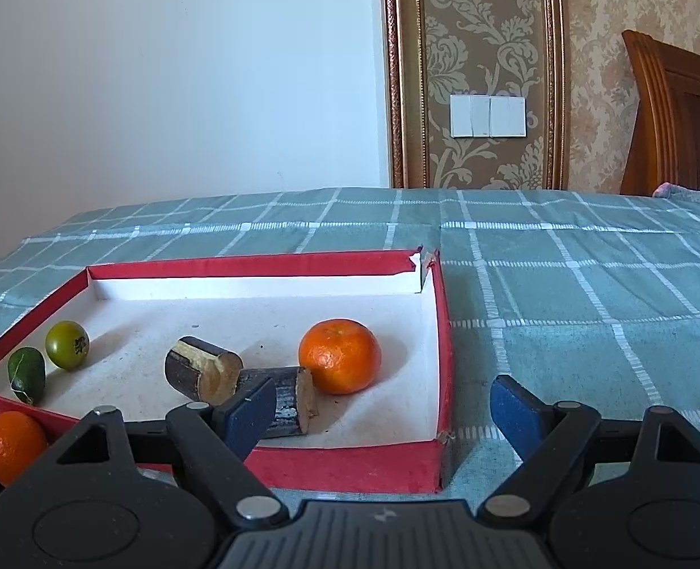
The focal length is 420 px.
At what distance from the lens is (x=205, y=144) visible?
0.849 metres

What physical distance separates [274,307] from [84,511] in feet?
0.886

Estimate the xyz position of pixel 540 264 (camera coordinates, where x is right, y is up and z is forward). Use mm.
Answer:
(172, 18, 359)

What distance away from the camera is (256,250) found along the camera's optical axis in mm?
444

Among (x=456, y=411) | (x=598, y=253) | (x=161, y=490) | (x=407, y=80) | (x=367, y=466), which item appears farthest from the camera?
(x=407, y=80)

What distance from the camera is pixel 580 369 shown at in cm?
22.6

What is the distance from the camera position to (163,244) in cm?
48.7

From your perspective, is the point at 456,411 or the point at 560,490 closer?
the point at 560,490

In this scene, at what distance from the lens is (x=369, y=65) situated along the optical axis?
81.6 centimetres

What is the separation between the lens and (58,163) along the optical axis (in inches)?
32.13

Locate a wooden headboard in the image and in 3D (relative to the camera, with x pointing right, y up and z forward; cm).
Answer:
(682, 112), at (83.0, 43.9, 76.1)

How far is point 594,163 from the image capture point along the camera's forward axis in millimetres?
915

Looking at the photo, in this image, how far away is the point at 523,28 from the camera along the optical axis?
2.374 ft

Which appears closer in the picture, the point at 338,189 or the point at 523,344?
the point at 523,344

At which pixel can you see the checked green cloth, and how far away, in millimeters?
(586, 300), 296 millimeters

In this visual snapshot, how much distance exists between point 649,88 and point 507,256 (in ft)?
2.635

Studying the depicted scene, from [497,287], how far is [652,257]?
0.195m

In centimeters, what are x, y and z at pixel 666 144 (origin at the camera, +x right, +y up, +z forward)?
(74.6, 33.6, 76.4)

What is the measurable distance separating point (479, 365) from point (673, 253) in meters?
0.305
